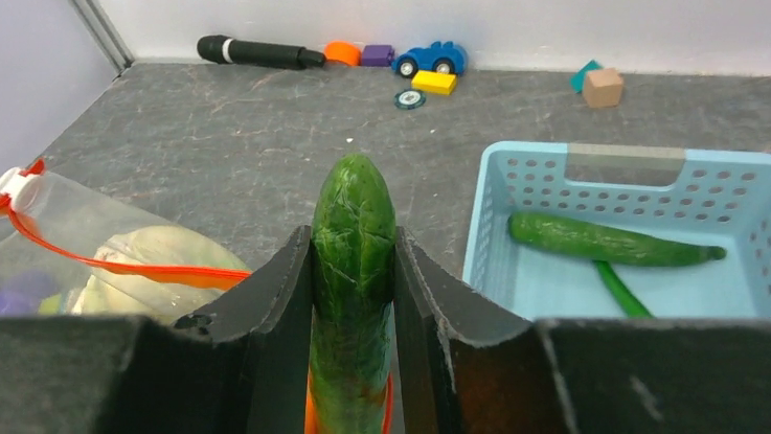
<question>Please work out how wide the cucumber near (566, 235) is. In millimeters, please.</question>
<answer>Roughly 27 millimeters</answer>
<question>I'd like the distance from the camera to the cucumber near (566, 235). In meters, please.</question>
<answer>Roughly 0.361 meters</answer>
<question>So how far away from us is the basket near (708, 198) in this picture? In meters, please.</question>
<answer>Roughly 0.342 meters</answer>
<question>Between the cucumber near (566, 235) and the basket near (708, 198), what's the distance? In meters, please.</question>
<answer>Roughly 0.107 meters</answer>
